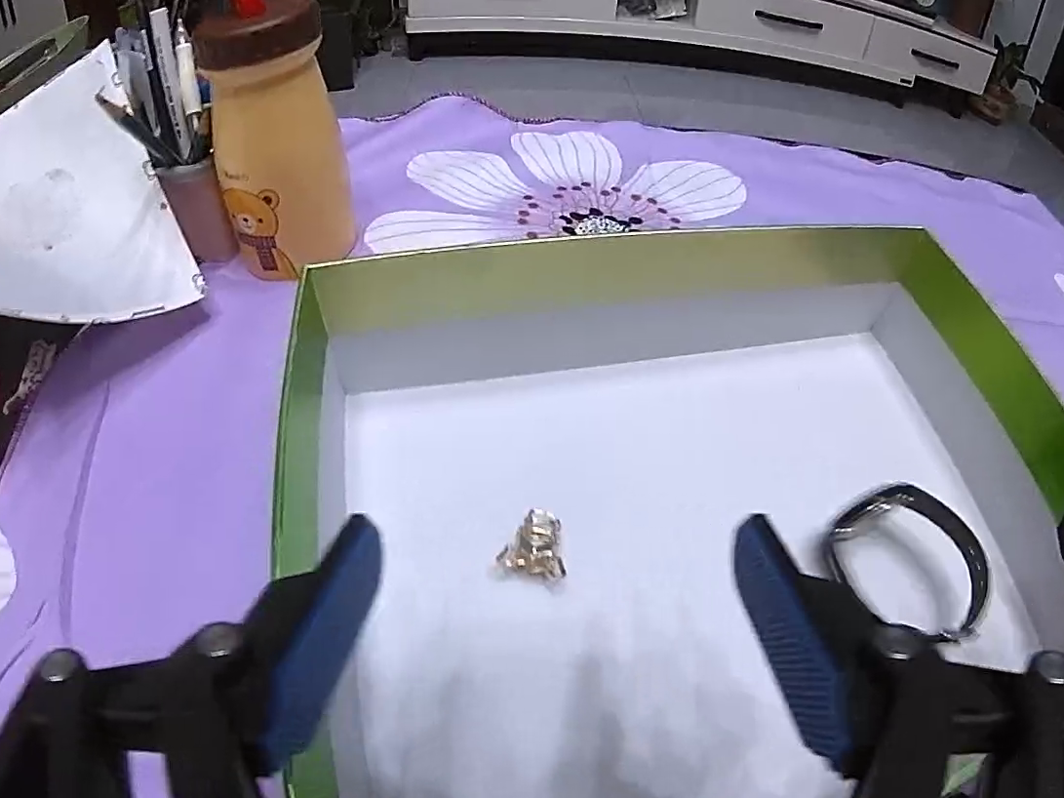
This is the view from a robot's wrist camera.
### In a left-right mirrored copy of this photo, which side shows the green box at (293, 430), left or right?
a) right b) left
a

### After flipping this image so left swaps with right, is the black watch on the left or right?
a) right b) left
b

